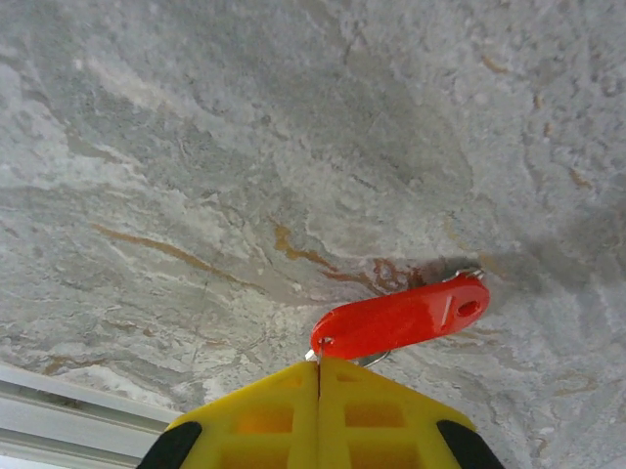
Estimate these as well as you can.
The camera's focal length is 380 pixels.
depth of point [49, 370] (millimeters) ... 115
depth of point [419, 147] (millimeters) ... 79
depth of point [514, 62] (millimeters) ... 70
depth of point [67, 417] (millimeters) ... 133
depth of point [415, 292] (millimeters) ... 99
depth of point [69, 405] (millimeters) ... 131
